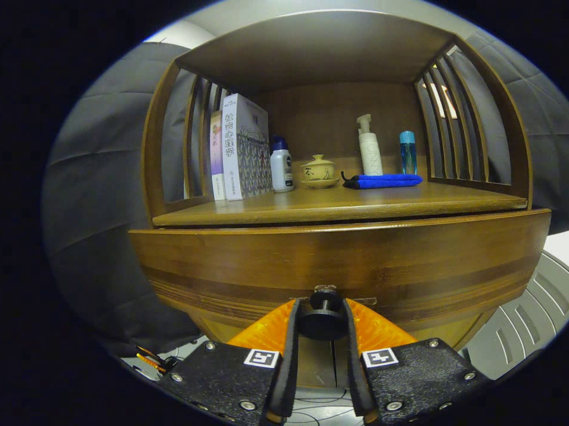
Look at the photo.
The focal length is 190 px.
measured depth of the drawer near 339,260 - 0.134 m
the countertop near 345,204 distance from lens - 0.179 m
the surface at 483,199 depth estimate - 0.125 m
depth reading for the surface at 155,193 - 0.256 m
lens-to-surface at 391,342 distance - 0.063 m
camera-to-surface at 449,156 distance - 0.291 m
